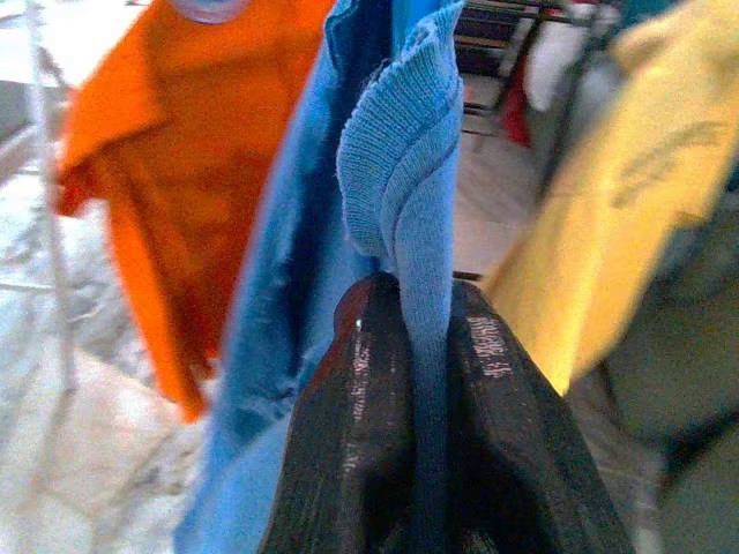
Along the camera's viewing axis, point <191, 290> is 0.437 meters out.
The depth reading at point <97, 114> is 0.305 meters.
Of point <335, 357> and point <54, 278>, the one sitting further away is point <54, 278>.
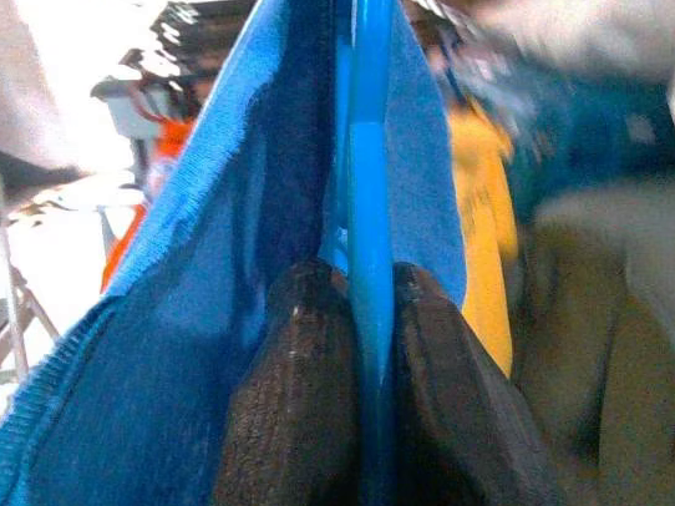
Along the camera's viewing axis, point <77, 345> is 0.065 meters out.
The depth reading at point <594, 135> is 0.871 meters.
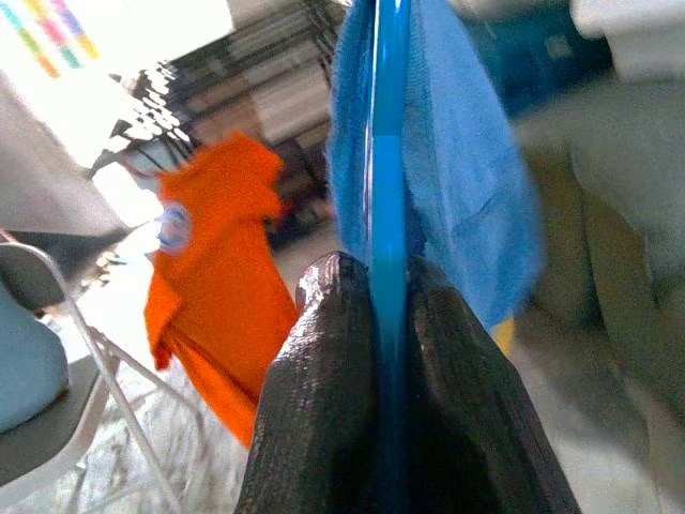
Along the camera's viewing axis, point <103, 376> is 0.938 meters out.
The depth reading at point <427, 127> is 0.124 meters.
